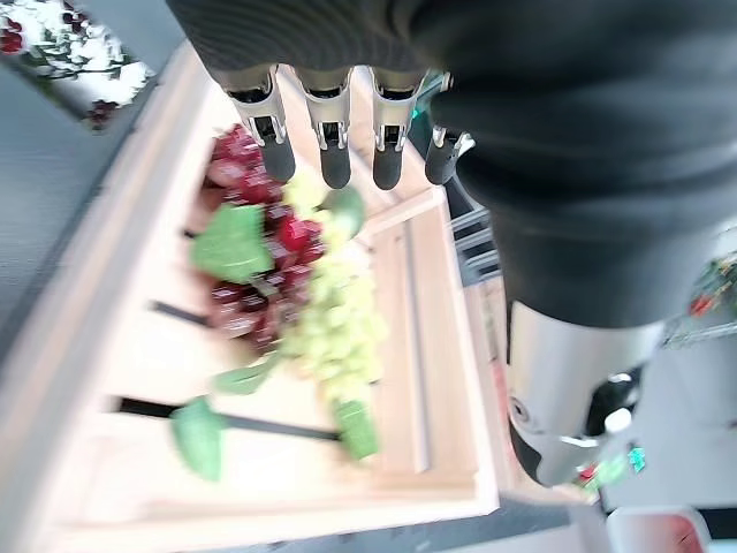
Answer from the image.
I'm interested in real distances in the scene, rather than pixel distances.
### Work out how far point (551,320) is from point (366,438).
31.5 cm

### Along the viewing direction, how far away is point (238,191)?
29.4 cm

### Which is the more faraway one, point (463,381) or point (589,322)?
point (463,381)

